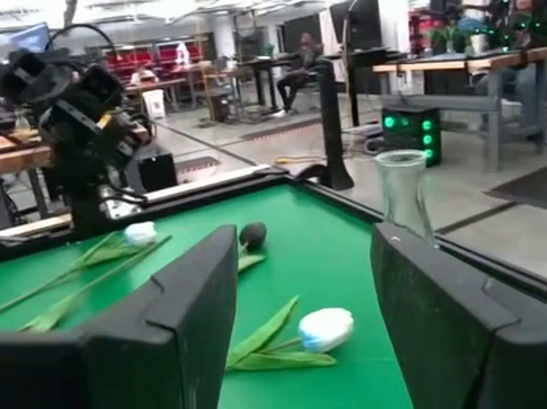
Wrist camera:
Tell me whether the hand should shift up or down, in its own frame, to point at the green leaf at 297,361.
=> Down.
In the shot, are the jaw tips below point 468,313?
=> No.
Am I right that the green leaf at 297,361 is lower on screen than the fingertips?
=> Yes.
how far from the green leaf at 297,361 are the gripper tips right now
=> 274 mm.
